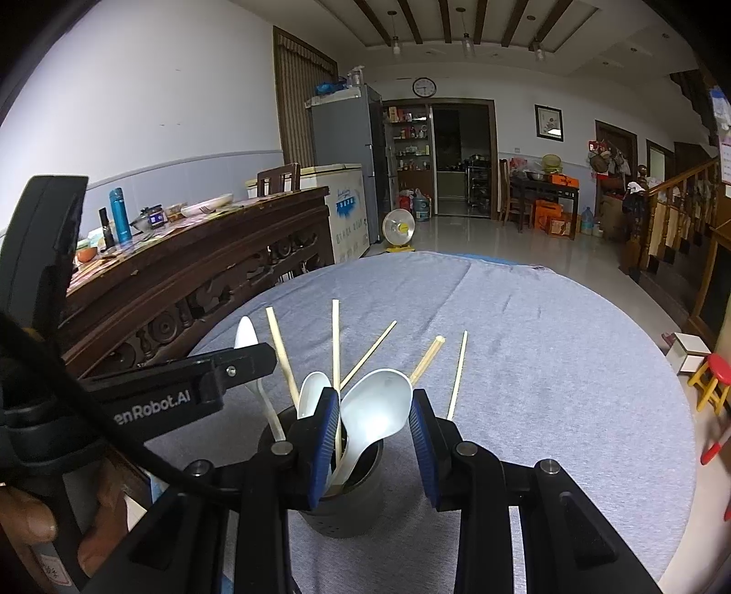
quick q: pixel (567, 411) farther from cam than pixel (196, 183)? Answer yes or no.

No.

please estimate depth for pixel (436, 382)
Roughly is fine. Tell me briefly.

It's 13 inches away.

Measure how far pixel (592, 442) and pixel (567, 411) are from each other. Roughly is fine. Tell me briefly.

roughly 2 inches

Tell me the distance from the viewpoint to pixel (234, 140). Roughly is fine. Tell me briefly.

61 inches or so.

